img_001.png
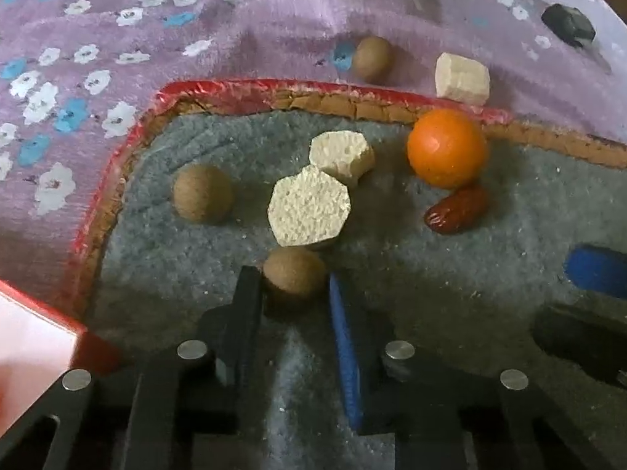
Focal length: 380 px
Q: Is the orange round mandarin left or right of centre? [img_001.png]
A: right
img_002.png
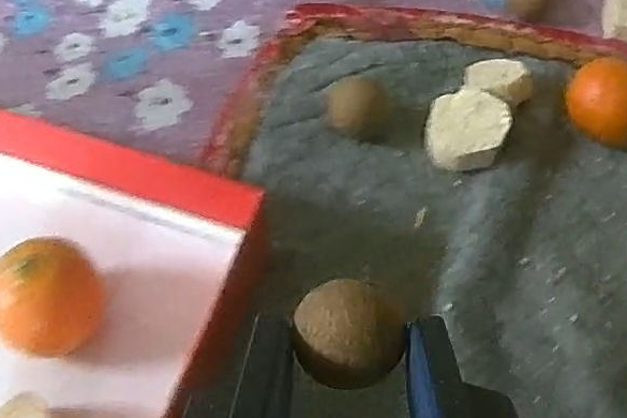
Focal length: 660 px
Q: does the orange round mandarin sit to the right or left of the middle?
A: left
